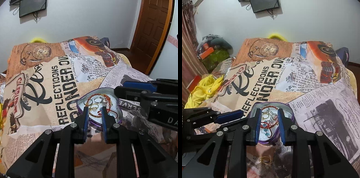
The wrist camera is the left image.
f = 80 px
Could you estimate how much farther the spot at 130,32 is from the camera than the spot at 162,96? Answer in meters. Digits only.
Answer:
1.471
nearer the camera? the purple tin at 119,109 or the printed bed cover at 62,76
Answer:
purple tin
Tell me the distance from the camera to the spot at 51,122. Answer in meters. Digits only.
Answer:
0.165
